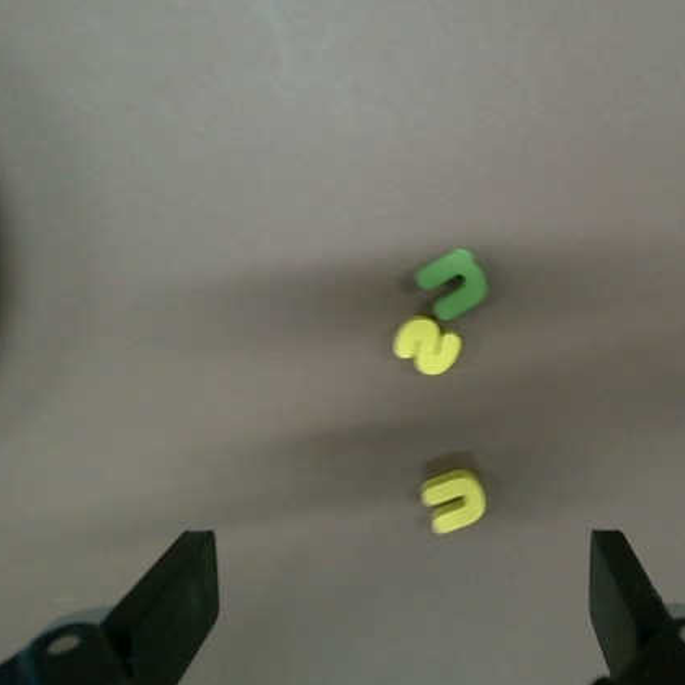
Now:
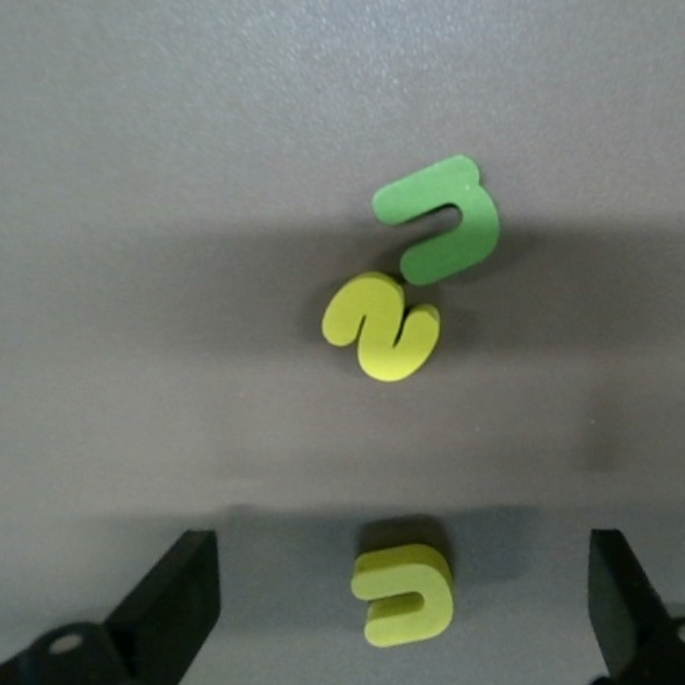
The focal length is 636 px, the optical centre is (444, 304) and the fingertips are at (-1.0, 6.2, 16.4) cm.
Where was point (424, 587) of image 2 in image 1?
[466, 492]
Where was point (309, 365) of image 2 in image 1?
[387, 370]
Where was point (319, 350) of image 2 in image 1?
[391, 360]
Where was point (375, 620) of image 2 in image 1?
[439, 515]
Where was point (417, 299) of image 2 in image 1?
[447, 327]
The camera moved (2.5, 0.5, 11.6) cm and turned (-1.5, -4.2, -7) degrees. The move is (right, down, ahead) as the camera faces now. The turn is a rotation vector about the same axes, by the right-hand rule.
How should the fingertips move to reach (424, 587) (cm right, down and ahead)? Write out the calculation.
Match in image 1: (466, 492)
Lens distortion: small
With the camera's turn undone = (466, 492) rotated by (1.5, 4.2, 7) degrees = (490, 479)
Parallax in y = 479 − 587 = -108 px
Pixels from centre = 479 − 304 = 175 px
Depth = (focal length × move down − pixels from centre × move ahead) ÷ parallax = (636 × 0.5 − 175 × 11.6) ÷ (-108) = (318 − 2030) ÷ (-108) = -1712 ÷ (-108) = 15.9 cm
Right of the camera = (x − centre x) × depth ÷ focal length = (424 − 444) × 15.9 ÷ 636 = -0.5 cm
Down from the camera = (y − centre y) × depth ÷ focal length = (587 − 304) × 15.9 ÷ 636 = 7.1 cm
From the fingertips = (right, down, depth) − fingertips = (-0.5, 7.1, 15.9) − (-1.0, 6.2, 16.4) = (0.5, 0.9, -0.5) cm
Between the fingers? yes
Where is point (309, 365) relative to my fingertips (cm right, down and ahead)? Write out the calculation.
Match in image 1: (387, 370)
Lens distortion: small
With the camera's turn undone = (387, 370) rotated by (1.5, 4.2, 7) degrees = (427, 348)
Parallax in x = 427 − 309 = 118 px
Pixels from centre = 427 − 444 = -17 px
Depth = (focal length × move right − pixels from centre × move ahead) ÷ parallax = (636 × 2.5 − (-17) × 11.6) ÷ 118 = (1590 − (-197.2)) ÷ 118 = 1787.2 ÷ 118 = 15.1 cm
Right of the camera = (x − centre x) × depth ÷ focal length = (309 − 444) × 15.1 ÷ 636 = -3.2 cm
Down from the camera = (y − centre y) × depth ÷ focal length = (365 − 304) × 15.1 ÷ 636 = 1.4 cm
From the fingertips = (right, down, depth) − fingertips = (-3.2, 1.4, 15.1) − (-1.0, 6.2, 16.4) = (-2.2, -4.8, -1.3) cm
Between the fingers? no
